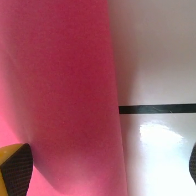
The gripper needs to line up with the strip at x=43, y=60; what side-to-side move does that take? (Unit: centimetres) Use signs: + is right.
-2.9

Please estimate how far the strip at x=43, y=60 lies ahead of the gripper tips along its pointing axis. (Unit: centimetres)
1.5

